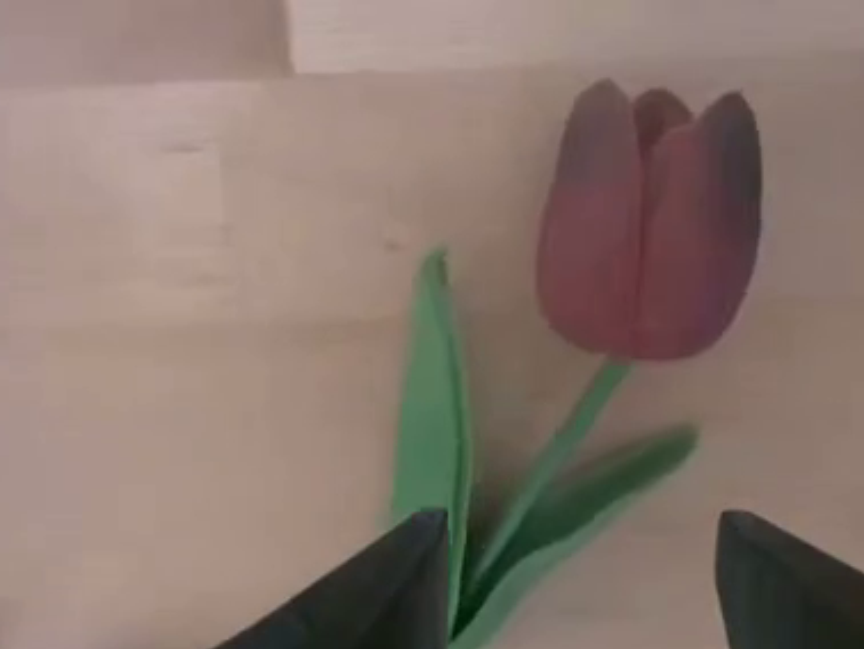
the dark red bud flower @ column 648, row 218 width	3.6 centimetres
